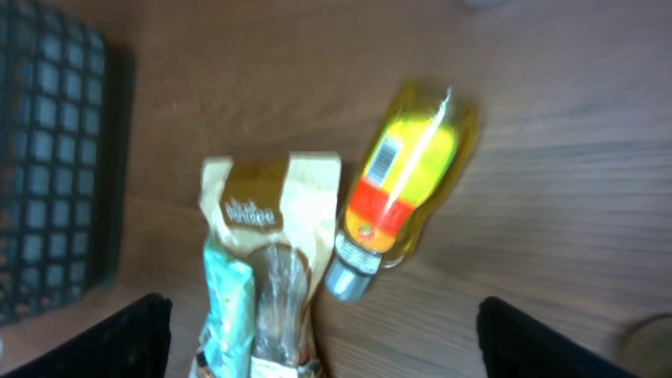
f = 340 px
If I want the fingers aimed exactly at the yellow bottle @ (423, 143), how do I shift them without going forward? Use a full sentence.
Lining up the fingers on the yellow bottle means moving them 56 mm to the right and 8 mm up.
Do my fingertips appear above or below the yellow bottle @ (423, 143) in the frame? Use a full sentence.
The fingertips appear below the yellow bottle @ (423, 143) in the frame.
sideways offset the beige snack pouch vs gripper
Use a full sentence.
The lateral move that lines the hand up with the beige snack pouch is 52 mm to the left.
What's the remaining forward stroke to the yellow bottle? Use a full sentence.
To be level with the yellow bottle, the gripper must still advance 134 mm.
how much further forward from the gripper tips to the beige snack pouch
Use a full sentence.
Along the gripper's pointing direction, the beige snack pouch lies ahead of the fingertips by 172 mm.
